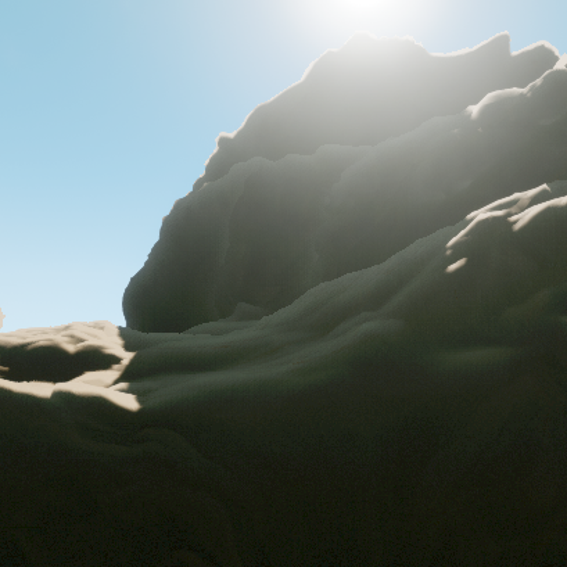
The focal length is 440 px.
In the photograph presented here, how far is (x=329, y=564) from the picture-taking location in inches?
325

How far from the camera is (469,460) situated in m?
8.88

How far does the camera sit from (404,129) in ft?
158

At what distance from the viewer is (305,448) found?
8.38m

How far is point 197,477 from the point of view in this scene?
32.4 ft

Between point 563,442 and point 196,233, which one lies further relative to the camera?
point 196,233

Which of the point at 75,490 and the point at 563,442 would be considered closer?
the point at 563,442

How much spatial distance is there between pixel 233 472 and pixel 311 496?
5.84ft

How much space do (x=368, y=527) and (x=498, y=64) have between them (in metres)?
55.2

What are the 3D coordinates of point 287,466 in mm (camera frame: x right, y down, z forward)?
(80, 3513, 8563)

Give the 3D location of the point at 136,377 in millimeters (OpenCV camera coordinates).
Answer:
(-4350, 2786, 13200)

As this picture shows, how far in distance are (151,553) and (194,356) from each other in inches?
207

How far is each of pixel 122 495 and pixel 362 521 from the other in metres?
5.55

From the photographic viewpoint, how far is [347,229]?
2467 centimetres

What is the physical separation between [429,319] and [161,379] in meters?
7.24

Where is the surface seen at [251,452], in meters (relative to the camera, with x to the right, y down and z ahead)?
(-0.62, 3.31, 8.73)

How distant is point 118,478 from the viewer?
10.6 m

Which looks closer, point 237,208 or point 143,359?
point 143,359

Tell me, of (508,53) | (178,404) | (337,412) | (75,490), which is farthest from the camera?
(508,53)

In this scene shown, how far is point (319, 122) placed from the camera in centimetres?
4731

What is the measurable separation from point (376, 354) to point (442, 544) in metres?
3.72

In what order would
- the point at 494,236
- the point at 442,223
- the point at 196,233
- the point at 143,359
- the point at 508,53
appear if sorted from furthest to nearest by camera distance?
the point at 508,53
the point at 196,233
the point at 442,223
the point at 143,359
the point at 494,236

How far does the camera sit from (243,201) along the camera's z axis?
2921cm
